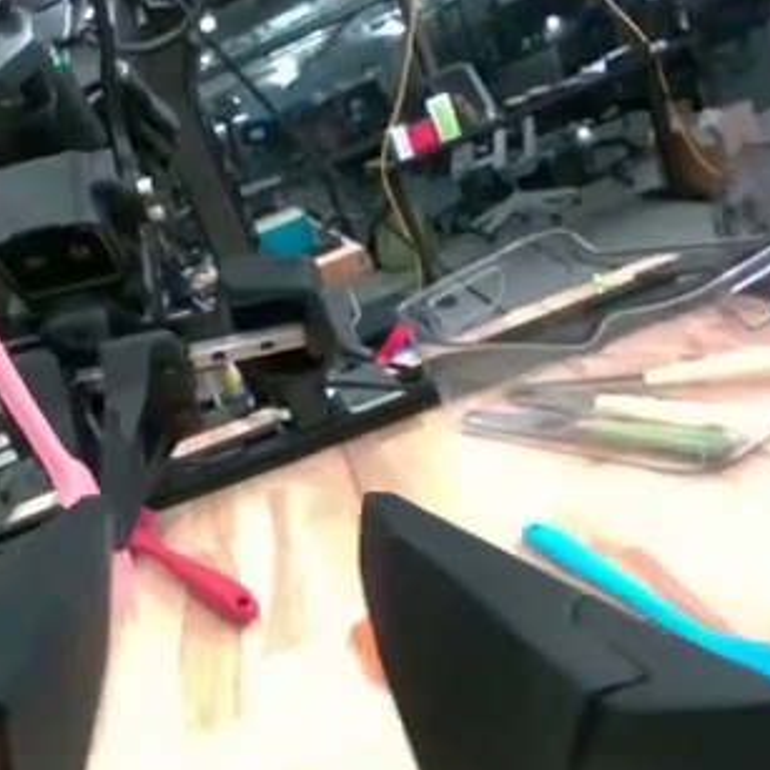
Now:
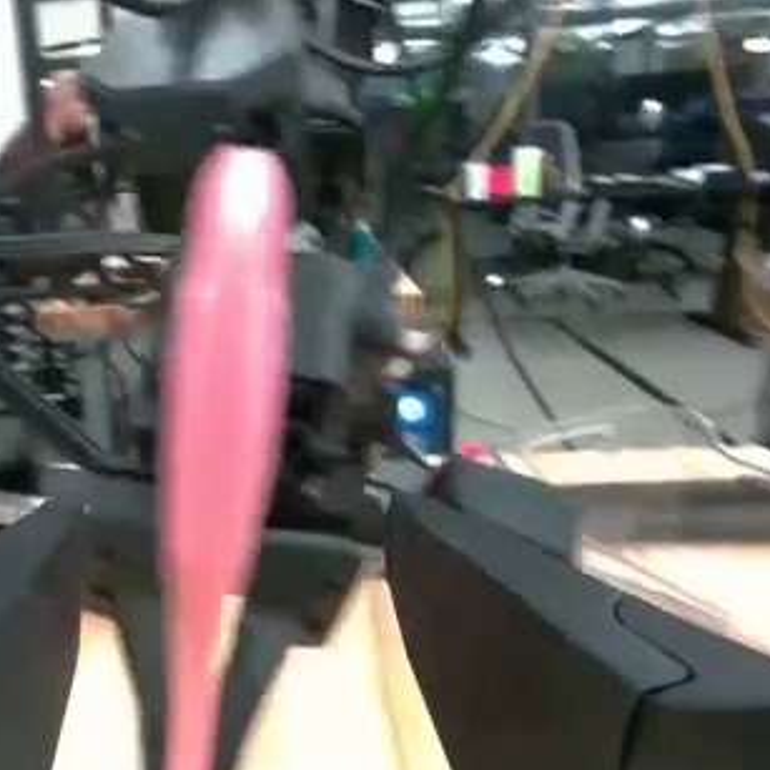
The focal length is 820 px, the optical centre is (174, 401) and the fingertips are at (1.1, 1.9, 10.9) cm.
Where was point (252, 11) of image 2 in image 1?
[13, 27]
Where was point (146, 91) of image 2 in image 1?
out of view
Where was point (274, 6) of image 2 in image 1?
[25, 20]
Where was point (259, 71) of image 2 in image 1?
[16, 57]
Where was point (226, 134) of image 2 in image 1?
[11, 105]
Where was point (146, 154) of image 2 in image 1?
out of view
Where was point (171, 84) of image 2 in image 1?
out of view
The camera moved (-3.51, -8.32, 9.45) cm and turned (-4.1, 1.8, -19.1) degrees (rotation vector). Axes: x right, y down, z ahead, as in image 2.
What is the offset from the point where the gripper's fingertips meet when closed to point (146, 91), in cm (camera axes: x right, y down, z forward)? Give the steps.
Same point in image 1: out of view, so can't triangulate
Estimated depth ≈ 21.1 cm
Right of the camera = (x - centre x) · depth / focal length = (146 - 174) · 21.1 / 820 = -0.7 cm
Down from the camera = (y - centre y) · depth / focal length = (91 - 401) · 21.1 / 820 = -8.0 cm
From the fingertips = (right, down, depth) - fingertips = (-0.7, -8.0, 21.1) - (1.1, 1.9, 10.9) = (-1.8, -9.9, 10.2) cm
Between the fingers? no
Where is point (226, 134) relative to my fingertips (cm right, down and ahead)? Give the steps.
Same point in image 1: (11, 105)
Lens distortion: small
Without the rotation = (11, 105) rotated by (4.1, -1.8, 19.1) degrees = (99, -7)
Parallax in y = -7 - 134 = -141 px
Pixels from centre = -7 - 401 = -408 px
Depth = (focal length · move down - pixels from centre · move ahead) / parallax = (820 · (-8.32) - (-408) · 9.45) / (-141) = (-6822.4 - (-3855.6)) / (-141) = -2966.8 / (-141) = 21.0 cm
Right of the camera = (x - centre x) · depth / focal length = (226 - 174) · 21.0 / 820 = 1.3 cm
Down from the camera = (y - centre y) · depth / focal length = (134 - 401) · 21.0 / 820 = -6.8 cm
From the fingertips = (right, down, depth) - fingertips = (1.3, -6.8, 21.0) - (1.1, 1.9, 10.9) = (0.2, -8.7, 10.1) cm
Between the fingers? no
